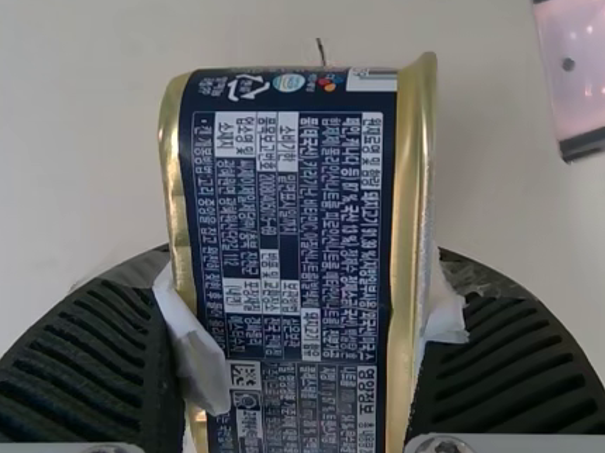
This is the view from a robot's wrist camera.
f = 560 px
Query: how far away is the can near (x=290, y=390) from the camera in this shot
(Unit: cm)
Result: 10.3 cm
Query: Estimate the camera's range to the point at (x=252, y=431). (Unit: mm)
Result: 107 mm
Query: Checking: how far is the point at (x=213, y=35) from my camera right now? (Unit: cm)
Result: 17.4 cm
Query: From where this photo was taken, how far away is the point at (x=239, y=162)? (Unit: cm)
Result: 9.4 cm
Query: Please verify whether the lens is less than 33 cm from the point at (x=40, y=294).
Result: yes
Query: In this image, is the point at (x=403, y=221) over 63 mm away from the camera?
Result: yes
